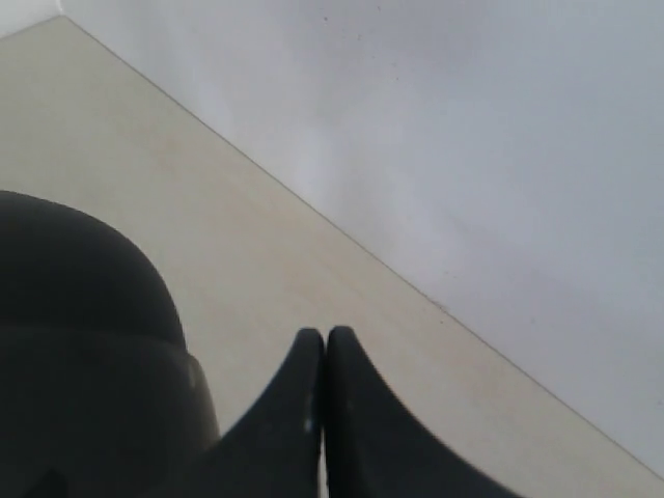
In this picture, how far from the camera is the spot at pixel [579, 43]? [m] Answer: Around 0.337 m
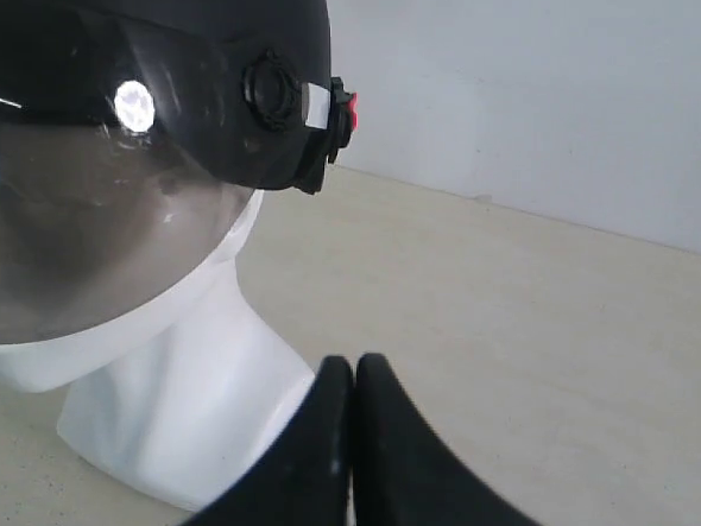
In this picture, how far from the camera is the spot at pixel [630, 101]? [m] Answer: Around 0.561 m
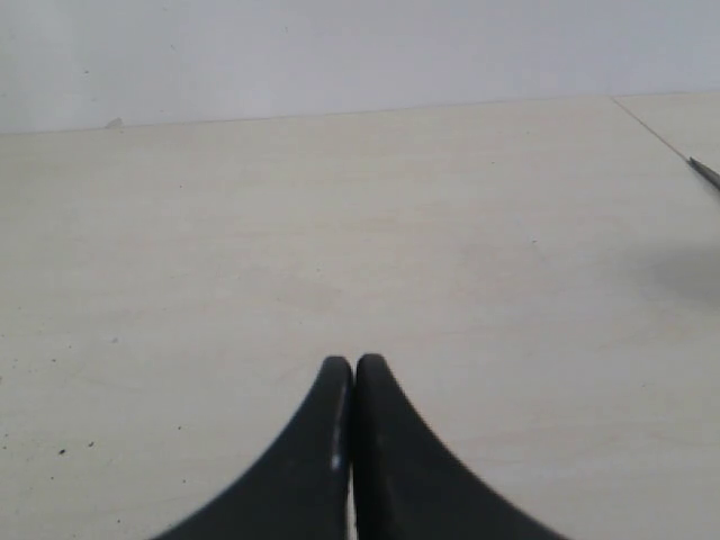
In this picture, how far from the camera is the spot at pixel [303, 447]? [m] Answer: Around 0.080 m
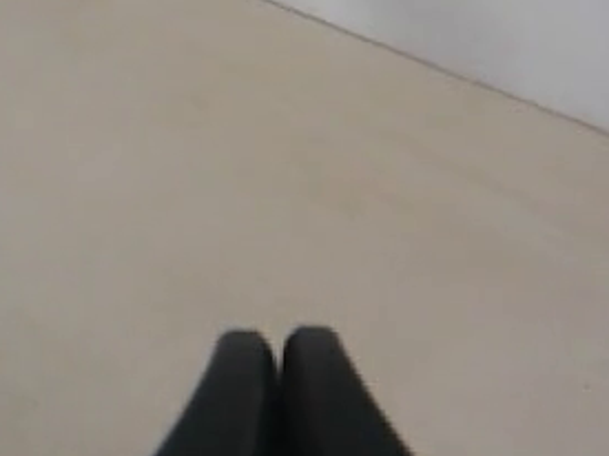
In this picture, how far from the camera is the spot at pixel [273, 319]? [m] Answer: Around 0.568 m
